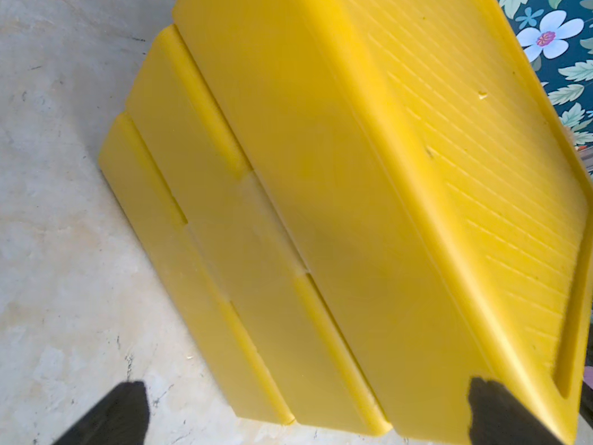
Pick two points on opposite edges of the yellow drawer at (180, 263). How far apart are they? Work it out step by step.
Real span ≈ 19.7 cm
Opposite edges: (109, 132), (266, 421)
Apparent span = √((266 − 109)² + (421 − 132)²) = 329 px
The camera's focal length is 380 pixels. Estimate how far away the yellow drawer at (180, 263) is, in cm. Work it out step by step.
Distance = focal length × real span / apparent span = 380 × 19.7 / 329 = 22.8 cm
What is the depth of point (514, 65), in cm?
23.7
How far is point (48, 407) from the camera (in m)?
0.22
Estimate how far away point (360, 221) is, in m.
0.14
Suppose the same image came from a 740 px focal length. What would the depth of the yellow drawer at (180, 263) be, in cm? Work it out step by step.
Distance = focal length × real span / apparent span = 740 × 19.7 / 329 = 44.3 cm
